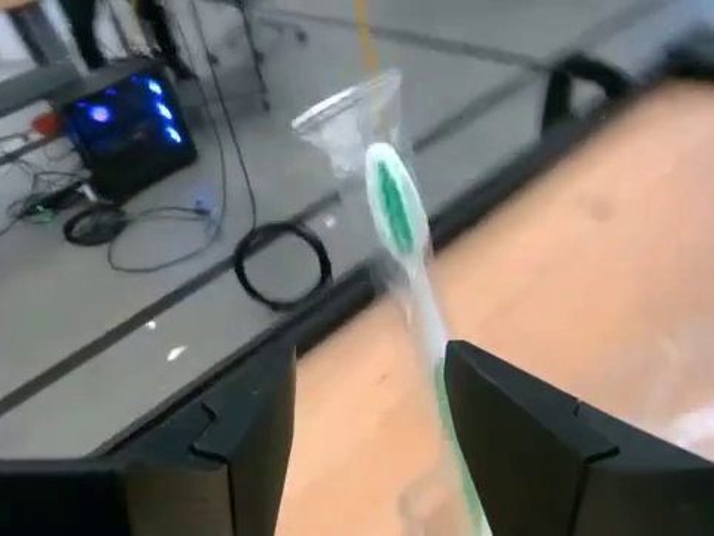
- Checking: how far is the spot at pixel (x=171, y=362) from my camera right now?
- 4.6 feet
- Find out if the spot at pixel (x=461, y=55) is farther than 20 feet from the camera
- no
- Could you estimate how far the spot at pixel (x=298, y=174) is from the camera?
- 6.8 feet
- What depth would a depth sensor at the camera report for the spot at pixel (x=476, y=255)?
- 1.1 feet
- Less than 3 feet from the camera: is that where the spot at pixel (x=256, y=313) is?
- no
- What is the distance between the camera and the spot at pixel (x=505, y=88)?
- 7.6 feet
